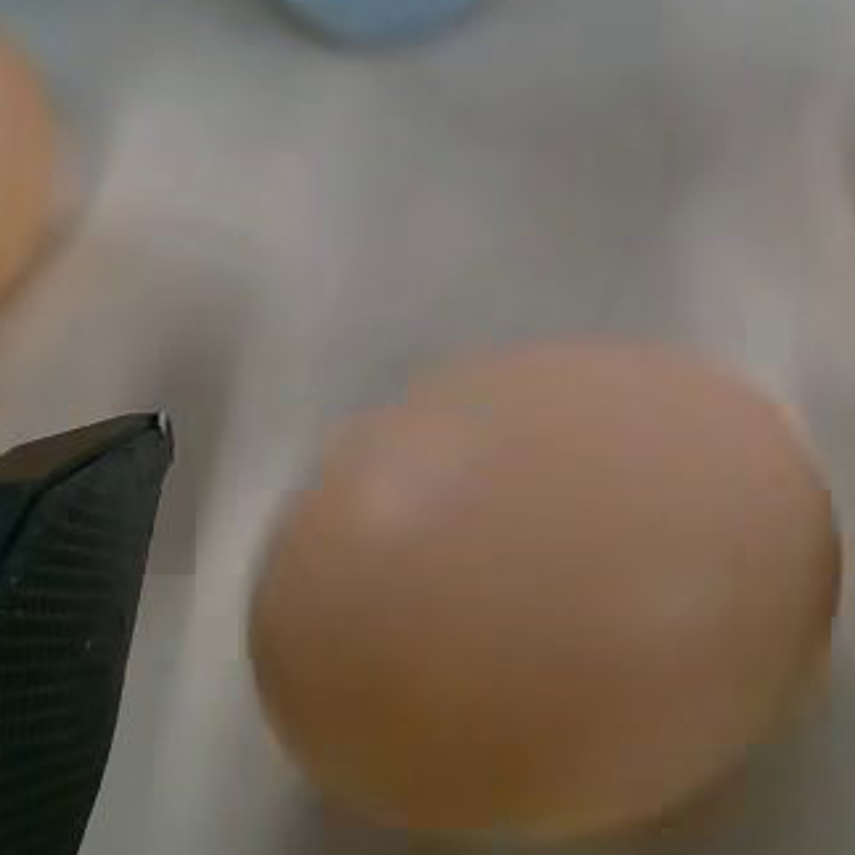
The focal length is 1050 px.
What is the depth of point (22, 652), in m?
0.07
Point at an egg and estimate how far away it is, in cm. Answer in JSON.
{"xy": [549, 586], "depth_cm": 7.8}
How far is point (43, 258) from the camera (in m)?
0.14
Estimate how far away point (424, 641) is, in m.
0.08
